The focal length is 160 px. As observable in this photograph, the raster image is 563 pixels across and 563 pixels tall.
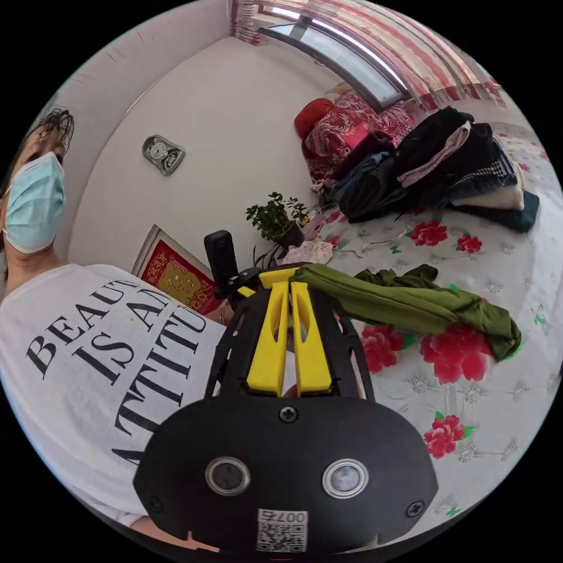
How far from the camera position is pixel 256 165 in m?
1.551

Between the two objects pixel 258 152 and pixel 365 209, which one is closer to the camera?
pixel 365 209

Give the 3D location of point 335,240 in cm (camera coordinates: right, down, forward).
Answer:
(35.2, -26.4, 102.1)

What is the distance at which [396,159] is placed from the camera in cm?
48.7

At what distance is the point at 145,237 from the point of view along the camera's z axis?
165.0 cm

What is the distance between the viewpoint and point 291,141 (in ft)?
4.860

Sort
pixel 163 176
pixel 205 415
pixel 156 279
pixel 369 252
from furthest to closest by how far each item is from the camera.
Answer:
pixel 156 279
pixel 163 176
pixel 369 252
pixel 205 415

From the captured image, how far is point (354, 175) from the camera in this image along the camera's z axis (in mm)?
709

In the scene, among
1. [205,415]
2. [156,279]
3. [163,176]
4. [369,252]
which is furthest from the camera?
[156,279]

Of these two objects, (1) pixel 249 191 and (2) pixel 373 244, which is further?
(1) pixel 249 191

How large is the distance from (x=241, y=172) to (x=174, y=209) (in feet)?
2.907

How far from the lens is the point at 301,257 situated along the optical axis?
1.064 metres

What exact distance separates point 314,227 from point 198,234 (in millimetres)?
1312

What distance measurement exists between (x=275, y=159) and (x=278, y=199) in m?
0.629

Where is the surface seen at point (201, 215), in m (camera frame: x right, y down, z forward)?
(-0.914, -0.752, 1.682)

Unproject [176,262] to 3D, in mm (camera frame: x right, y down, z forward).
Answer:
(-1385, -259, 1924)

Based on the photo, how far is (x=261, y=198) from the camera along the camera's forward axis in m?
1.707

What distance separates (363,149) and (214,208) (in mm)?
1587

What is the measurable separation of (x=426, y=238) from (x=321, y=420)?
75.6 centimetres

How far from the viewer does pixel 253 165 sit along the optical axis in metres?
1.544

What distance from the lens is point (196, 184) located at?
5.024 feet

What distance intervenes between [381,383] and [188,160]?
2.340 m

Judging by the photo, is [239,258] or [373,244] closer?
[373,244]
